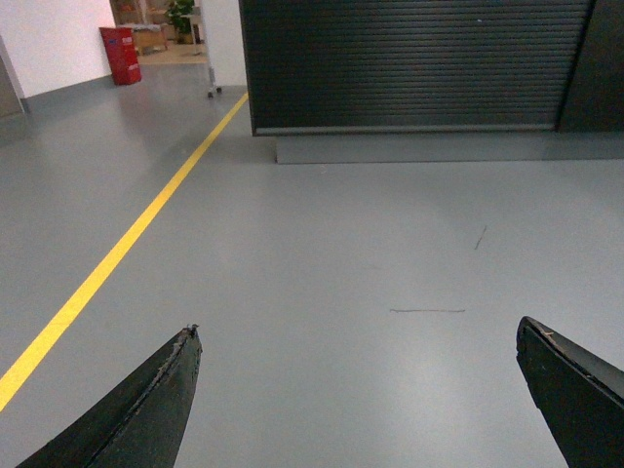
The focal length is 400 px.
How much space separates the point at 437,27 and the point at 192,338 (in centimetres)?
167.1

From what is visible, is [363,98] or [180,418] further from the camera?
[363,98]

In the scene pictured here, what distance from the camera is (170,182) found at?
1.628 m

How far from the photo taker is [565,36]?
4.874 ft

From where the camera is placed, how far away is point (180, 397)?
87mm

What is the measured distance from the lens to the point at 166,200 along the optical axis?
1.470 metres

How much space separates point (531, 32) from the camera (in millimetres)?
1480

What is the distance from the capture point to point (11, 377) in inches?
30.57

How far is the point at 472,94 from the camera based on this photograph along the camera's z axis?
158.8 cm

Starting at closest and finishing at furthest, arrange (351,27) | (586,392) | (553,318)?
1. (586,392)
2. (553,318)
3. (351,27)

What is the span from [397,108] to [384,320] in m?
1.035

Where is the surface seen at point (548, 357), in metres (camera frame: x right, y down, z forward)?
(0.050, 0.026, 0.086)

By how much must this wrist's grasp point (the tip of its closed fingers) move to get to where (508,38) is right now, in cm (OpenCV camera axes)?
(70.0, -80.0, 138.9)

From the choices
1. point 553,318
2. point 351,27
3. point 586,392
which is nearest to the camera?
point 586,392

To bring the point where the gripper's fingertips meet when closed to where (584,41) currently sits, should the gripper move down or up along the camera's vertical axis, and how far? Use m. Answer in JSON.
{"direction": "up", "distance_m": 0.785}

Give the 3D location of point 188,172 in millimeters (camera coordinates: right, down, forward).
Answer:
(-595, -307, 1729)

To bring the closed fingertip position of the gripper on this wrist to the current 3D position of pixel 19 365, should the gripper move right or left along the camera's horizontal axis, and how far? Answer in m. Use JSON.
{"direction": "left", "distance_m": 0.640}

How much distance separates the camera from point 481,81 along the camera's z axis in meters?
1.565

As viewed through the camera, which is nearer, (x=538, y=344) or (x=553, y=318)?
(x=538, y=344)

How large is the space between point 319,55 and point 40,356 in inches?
52.41

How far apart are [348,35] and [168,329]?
1.234 m

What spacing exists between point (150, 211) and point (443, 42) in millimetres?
1265

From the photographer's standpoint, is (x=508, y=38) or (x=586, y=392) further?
(x=508, y=38)

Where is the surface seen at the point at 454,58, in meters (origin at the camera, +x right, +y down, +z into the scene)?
(0.514, -0.717, 1.522)

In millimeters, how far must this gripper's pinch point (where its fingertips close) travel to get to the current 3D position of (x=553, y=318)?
962

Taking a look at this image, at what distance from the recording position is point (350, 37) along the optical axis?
1.486 m

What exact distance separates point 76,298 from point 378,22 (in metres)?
1.363
